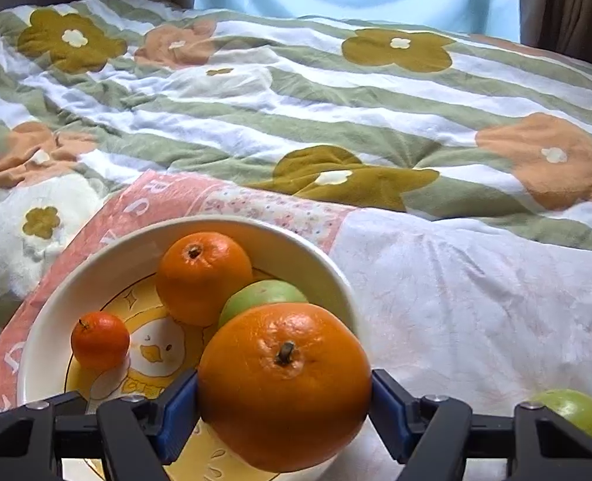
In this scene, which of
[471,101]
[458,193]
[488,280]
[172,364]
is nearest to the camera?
[172,364]

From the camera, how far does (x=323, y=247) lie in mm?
303

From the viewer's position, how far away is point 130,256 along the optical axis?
0.278 meters

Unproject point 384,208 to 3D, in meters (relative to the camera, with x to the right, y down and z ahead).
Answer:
(0.122, -0.045, 0.595)

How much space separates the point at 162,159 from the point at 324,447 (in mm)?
702

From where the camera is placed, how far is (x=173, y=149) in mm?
756

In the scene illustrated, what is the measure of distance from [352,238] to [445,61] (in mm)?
769

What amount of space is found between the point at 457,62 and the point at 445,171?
0.407 metres

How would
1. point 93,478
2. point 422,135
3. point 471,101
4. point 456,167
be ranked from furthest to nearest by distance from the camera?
point 471,101 → point 422,135 → point 456,167 → point 93,478

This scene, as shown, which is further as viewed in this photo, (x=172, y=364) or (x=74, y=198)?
(x=74, y=198)

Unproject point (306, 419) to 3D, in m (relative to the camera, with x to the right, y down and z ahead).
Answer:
(0.003, 0.048, 0.110)

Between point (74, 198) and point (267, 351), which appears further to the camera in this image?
point (74, 198)

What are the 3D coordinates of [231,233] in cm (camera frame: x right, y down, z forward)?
(-4.2, -0.5, 27.9)

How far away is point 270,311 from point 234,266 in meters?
0.116

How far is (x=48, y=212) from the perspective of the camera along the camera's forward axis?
62.4 cm

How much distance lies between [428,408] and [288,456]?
43 mm

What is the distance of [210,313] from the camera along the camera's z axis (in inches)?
9.40

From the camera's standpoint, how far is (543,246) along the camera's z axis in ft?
1.031

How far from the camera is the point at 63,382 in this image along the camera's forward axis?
0.750ft

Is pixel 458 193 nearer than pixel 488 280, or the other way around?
pixel 488 280

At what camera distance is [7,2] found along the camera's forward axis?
103.3cm

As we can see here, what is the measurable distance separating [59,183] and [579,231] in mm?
854

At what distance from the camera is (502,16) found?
1.214 m
